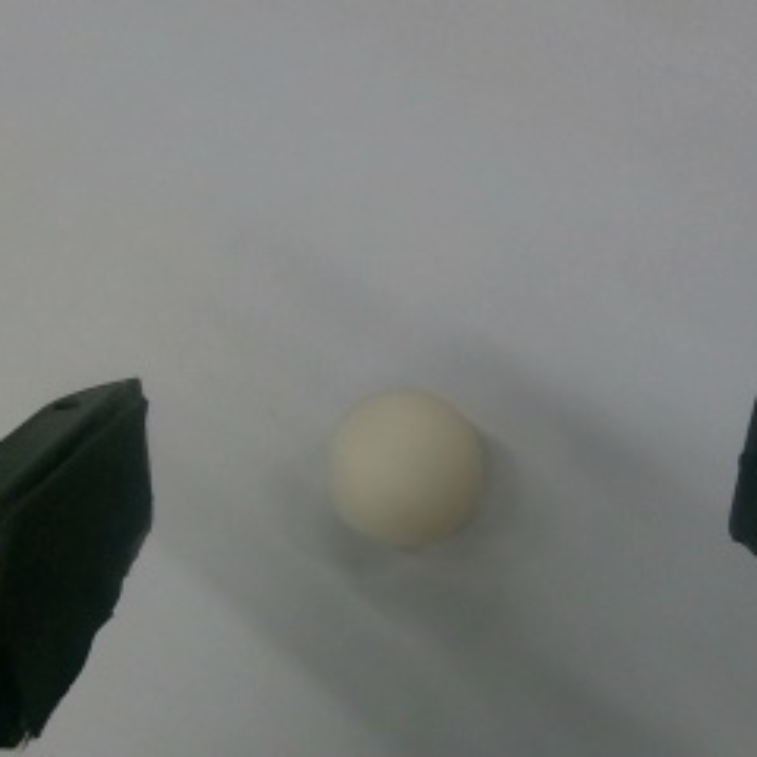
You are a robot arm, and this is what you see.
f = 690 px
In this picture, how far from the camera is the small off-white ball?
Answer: 6.3 inches
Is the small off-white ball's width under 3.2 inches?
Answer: yes
